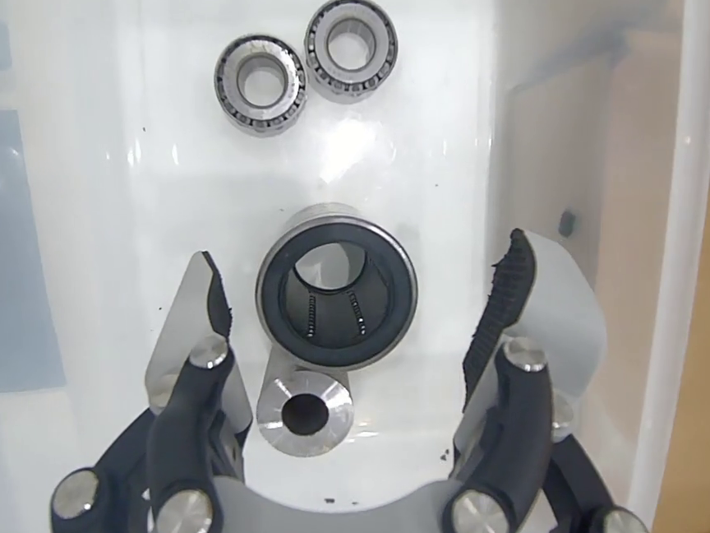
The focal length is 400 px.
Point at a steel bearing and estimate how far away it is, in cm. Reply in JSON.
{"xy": [248, 54], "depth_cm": 15.9}
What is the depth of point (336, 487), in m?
0.213
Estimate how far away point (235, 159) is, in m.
0.179
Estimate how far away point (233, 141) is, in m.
0.177
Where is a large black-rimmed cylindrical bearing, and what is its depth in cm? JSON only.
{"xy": [335, 284], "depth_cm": 19.0}
